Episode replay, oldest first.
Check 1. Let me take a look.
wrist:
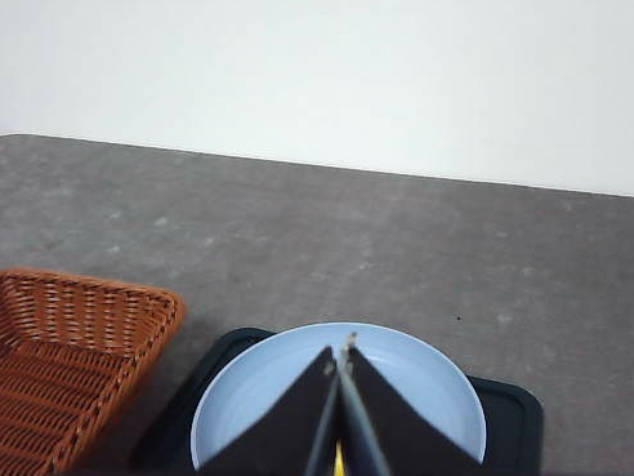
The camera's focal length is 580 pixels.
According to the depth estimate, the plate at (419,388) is 435 mm from the camera.
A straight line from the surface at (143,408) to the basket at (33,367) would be 105 mm long.
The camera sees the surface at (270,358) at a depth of 461 mm.
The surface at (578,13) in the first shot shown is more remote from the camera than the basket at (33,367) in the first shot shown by 141 mm.
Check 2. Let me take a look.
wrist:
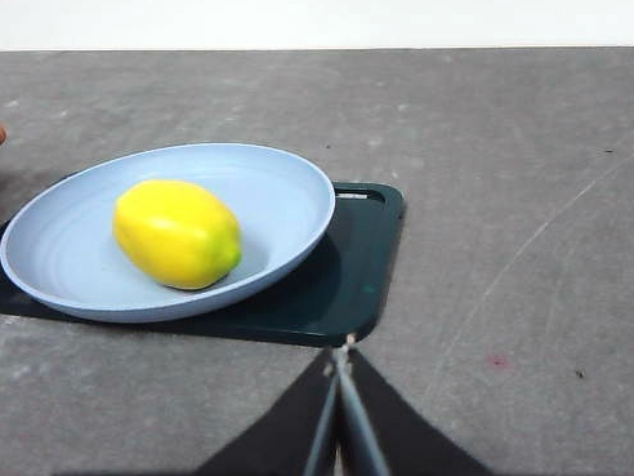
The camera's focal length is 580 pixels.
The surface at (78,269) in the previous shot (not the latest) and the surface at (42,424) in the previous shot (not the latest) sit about 236 mm from each other.
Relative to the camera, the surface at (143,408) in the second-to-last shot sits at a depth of 456 mm.
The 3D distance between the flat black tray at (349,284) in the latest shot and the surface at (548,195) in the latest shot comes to 173 mm.
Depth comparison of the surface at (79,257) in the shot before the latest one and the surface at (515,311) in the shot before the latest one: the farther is the surface at (79,257) in the shot before the latest one.
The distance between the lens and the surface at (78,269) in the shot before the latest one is 636 mm.
